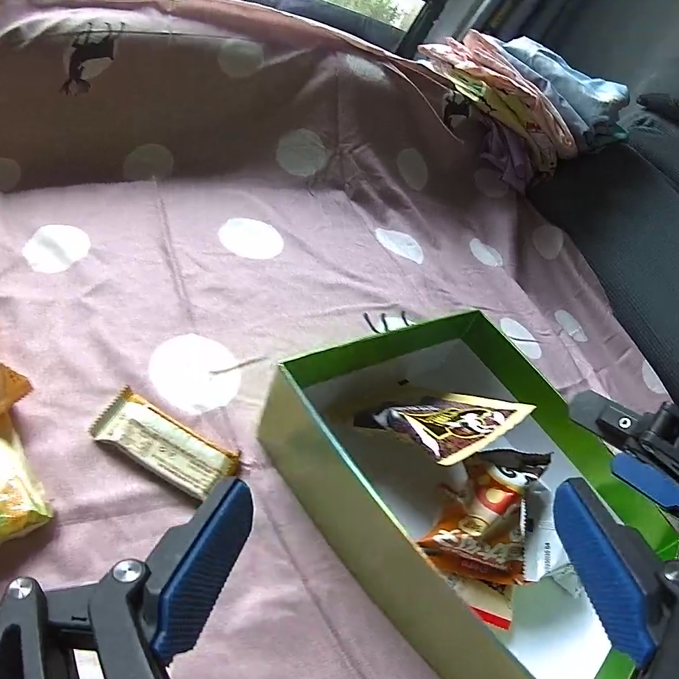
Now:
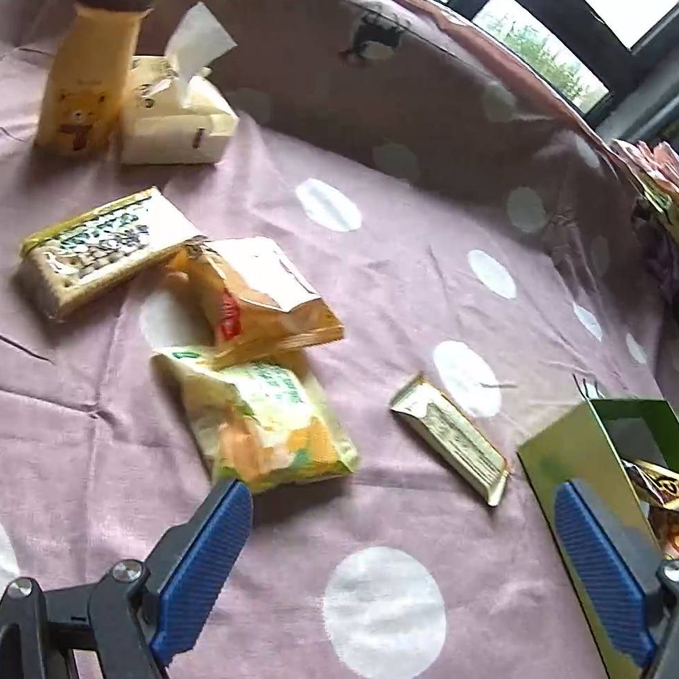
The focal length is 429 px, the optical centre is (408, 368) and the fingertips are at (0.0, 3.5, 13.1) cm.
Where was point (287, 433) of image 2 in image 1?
out of view
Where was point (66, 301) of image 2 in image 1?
out of view
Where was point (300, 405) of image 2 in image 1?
out of view
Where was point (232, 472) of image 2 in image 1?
out of view
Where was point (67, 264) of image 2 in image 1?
out of view
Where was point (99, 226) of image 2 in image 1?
out of view
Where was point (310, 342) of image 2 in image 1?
[6, 406]
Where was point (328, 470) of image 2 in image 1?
[26, 522]
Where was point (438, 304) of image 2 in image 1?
[169, 301]
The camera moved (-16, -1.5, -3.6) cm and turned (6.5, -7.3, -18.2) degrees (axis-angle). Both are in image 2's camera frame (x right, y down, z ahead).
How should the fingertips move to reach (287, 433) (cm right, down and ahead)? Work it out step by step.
Match in image 1: out of view, so can't triangulate
Depth ≈ 19.0 cm
Right of the camera ≈ -5.5 cm
Down from the camera ≈ 3.0 cm
Offset = (right, down, depth) − fingertips = (-5.5, 3.0, 19.0) − (0.0, 3.5, 13.1) = (-5.5, -0.5, 5.9) cm
Between the fingers? no
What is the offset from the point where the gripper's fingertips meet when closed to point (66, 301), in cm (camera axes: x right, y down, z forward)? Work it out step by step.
Match in image 1: out of view, so can't triangulate
Depth ≈ 15.8 cm
Right of the camera ≈ -16.7 cm
Down from the camera ≈ -3.3 cm
Offset = (right, down, depth) − fingertips = (-16.7, -3.3, 15.8) − (0.0, 3.5, 13.1) = (-16.7, -6.8, 2.7) cm
Between the fingers? no
